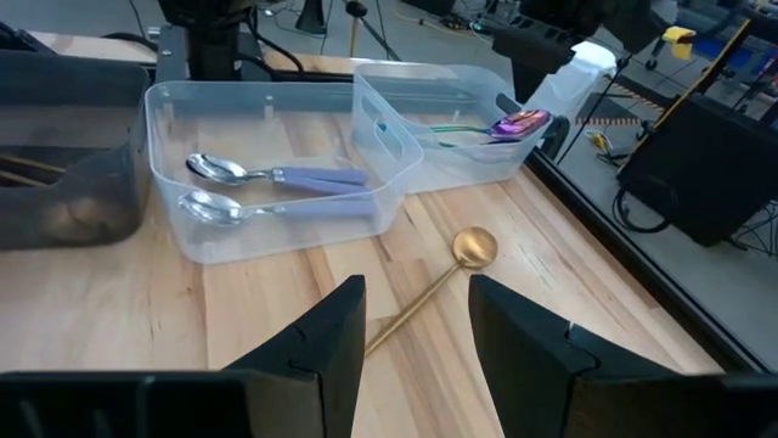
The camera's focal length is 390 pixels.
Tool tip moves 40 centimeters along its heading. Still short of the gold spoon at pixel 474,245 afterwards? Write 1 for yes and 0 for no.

0

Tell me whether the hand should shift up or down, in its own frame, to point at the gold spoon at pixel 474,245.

down

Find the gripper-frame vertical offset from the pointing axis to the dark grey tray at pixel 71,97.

up: 3.5 centimeters

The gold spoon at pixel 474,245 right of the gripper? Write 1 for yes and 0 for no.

1

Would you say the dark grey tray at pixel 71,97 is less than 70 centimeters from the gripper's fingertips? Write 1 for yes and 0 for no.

1

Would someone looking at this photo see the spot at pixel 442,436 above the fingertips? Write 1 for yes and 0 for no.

0

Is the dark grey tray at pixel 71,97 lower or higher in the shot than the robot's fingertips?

higher

